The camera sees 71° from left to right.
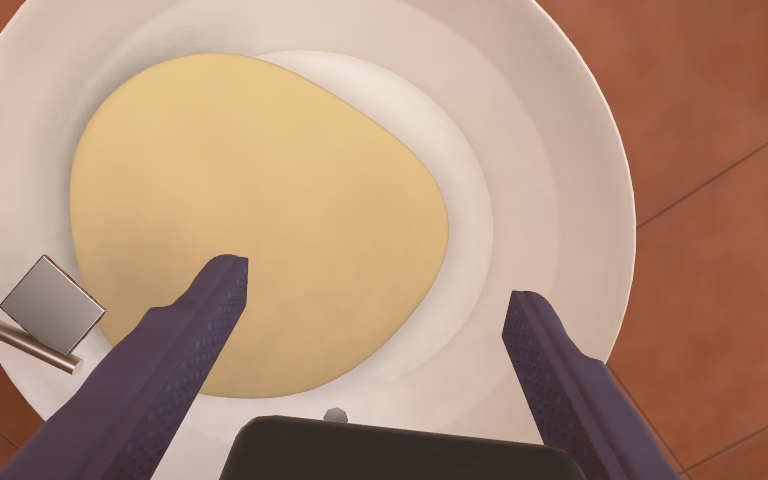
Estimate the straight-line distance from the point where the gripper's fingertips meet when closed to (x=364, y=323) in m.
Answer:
0.380

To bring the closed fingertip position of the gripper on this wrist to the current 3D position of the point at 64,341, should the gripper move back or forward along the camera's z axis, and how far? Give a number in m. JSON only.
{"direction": "forward", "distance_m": 0.204}

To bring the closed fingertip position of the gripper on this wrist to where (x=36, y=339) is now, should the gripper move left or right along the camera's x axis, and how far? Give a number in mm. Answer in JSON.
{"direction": "left", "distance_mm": 240}

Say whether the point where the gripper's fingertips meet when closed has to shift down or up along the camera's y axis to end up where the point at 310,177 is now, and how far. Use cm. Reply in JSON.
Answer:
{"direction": "up", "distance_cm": 7.5}

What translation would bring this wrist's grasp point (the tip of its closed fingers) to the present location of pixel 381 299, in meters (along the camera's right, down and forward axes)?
(-0.001, 0.041, 0.363)

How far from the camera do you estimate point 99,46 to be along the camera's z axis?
18.85 inches

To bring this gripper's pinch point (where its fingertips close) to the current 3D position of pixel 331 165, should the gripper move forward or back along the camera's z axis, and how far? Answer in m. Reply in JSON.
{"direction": "forward", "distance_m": 0.317}

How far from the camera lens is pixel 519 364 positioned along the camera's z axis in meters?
0.150

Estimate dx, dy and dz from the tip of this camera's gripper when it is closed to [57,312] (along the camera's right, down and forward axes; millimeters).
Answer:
(-225, 32, 204)

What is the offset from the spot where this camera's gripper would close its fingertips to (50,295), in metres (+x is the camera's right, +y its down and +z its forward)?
(-0.229, 0.020, 0.204)

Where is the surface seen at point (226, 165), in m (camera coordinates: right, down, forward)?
(-0.142, -0.067, 0.485)

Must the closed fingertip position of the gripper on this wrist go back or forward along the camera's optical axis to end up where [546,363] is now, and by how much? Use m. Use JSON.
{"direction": "back", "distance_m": 0.038}

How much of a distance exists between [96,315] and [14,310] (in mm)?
58

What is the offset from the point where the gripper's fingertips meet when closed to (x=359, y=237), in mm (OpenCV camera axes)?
(-21, -20, 338)

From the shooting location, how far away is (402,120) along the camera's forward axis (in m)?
0.553

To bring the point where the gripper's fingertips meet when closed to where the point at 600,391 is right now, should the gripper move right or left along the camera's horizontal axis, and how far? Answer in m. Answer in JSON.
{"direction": "right", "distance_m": 0.049}

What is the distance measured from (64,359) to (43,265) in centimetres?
6.7

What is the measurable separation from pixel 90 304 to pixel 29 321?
0.045 metres

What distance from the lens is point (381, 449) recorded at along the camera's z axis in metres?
0.046

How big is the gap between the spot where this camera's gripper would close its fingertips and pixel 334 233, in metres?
0.340
